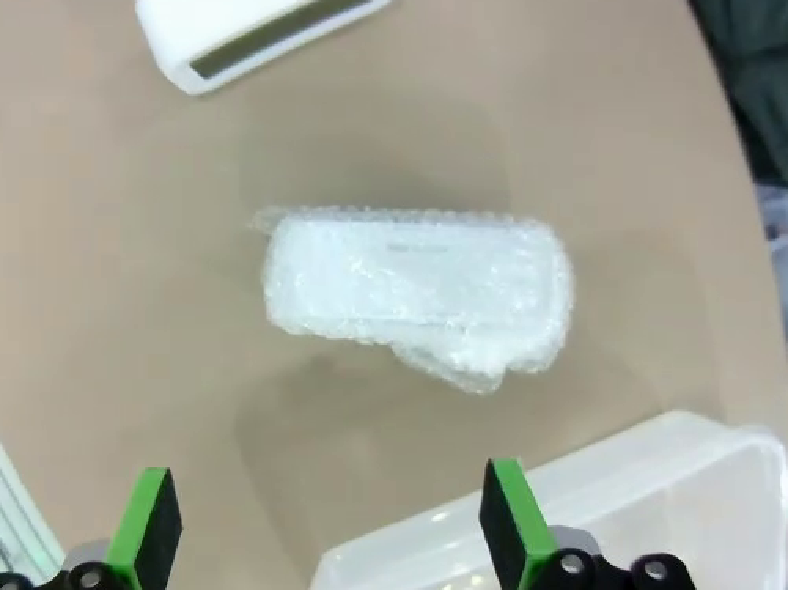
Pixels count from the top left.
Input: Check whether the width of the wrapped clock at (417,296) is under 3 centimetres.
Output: No
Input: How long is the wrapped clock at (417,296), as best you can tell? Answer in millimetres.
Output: It's about 154 millimetres long.
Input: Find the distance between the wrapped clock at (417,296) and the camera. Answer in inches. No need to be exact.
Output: Roughly 11 inches.
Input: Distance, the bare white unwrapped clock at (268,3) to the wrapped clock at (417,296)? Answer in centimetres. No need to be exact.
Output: roughly 16 centimetres
